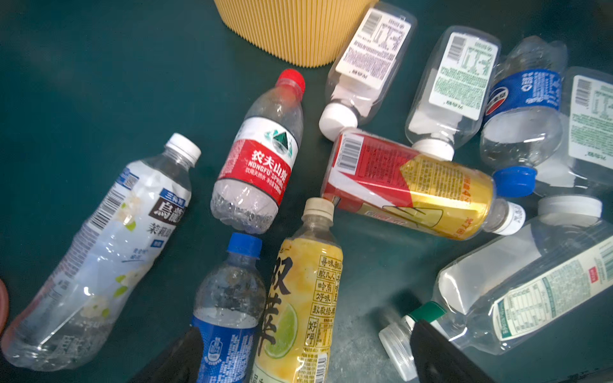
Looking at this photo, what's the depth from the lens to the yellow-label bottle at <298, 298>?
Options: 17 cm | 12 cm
17 cm
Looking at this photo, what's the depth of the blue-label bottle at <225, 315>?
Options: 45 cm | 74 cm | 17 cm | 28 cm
17 cm
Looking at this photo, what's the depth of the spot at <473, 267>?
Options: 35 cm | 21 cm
21 cm
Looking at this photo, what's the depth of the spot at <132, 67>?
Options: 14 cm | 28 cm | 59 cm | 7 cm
28 cm
